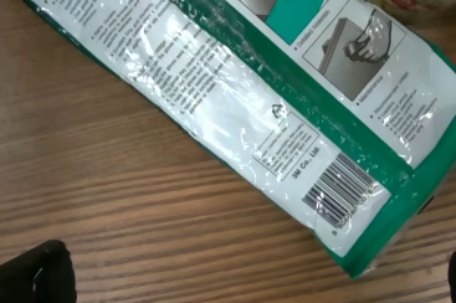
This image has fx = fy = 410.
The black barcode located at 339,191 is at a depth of twenty-three centimetres.
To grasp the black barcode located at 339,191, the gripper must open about four centimetres.
